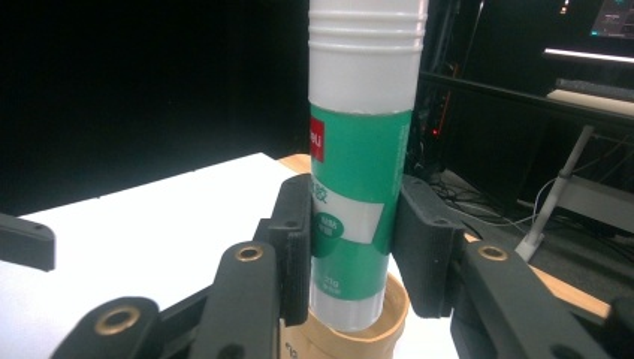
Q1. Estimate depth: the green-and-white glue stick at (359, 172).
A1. 8.0 cm

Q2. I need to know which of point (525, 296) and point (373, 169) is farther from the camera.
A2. point (373, 169)

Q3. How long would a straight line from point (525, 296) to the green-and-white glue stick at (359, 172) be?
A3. 4.1 cm

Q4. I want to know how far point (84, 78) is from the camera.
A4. 88.7 cm

